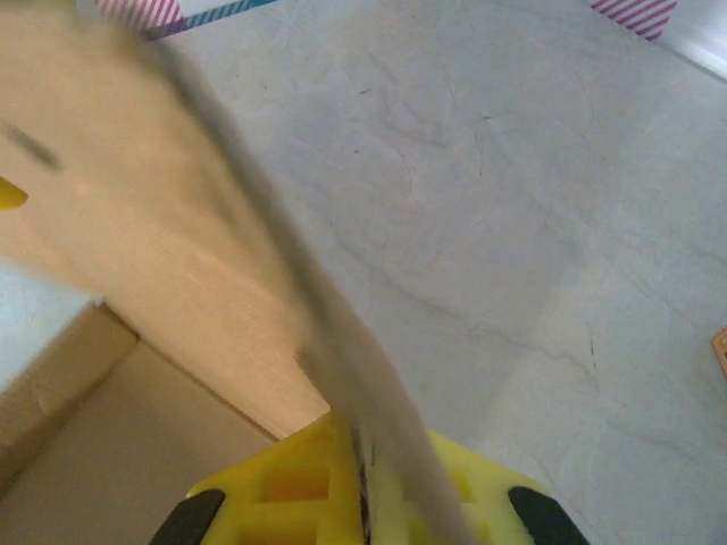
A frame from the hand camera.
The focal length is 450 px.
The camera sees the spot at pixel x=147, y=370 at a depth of 26.2 cm.
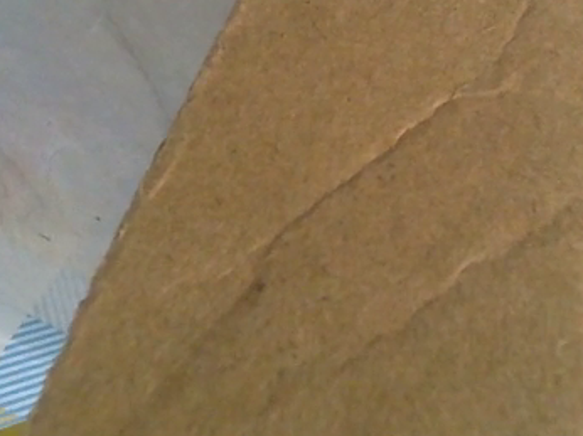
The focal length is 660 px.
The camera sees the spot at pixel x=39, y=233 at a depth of 43.2 cm.
